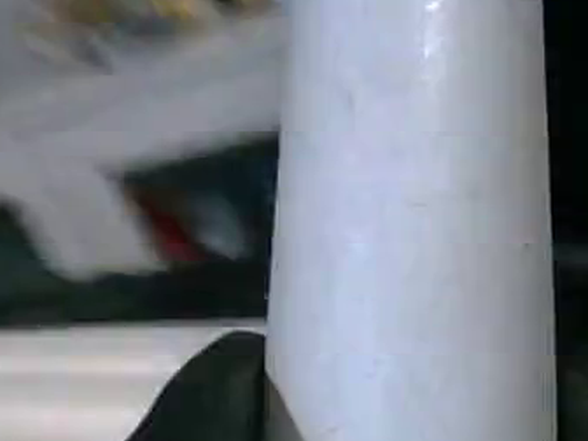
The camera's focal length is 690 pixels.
Give me the depth of the leg at x=413, y=228. Reply in plain English.
=> The depth is 8.4cm.
Along the viewing direction, how far away is pixel x=296, y=319? Reply in plain English.
=> Its depth is about 8.9cm.
Roughly how far is the leg at x=413, y=228 from pixel x=296, y=319 in the actual scene? Reply in plain English.
=> Best guess: 1.9cm.
What's the camera depth reading for pixel x=331, y=142? Reply in plain English.
=> It's roughly 9.3cm from the lens.
